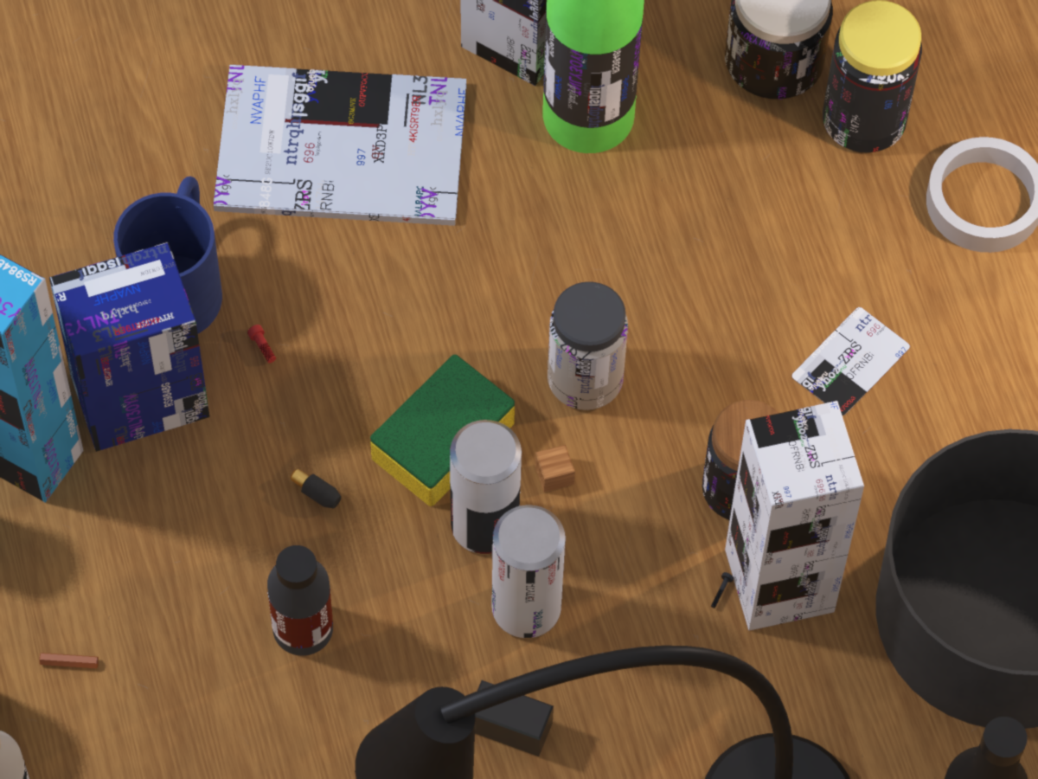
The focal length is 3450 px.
> Can you tell if the plug at column 317, row 489 is more than 1.7 m away from the camera?
yes
> Depth to the block at column 516, row 723, please. [metres] Reply in plain English.
It's about 2.57 m away.
> Tell me the distance from the viewpoint to the bolt at column 261, row 342. [metres] Reply in plain English.
It's about 2.74 m away.
> Is the camera more than 1 m away from the can at column 528, row 570?
yes
> What's the 3D distance the can at column 528, row 570 to the plug at column 317, row 489 in metres? Reply in plain English.
Approximately 0.23 m.
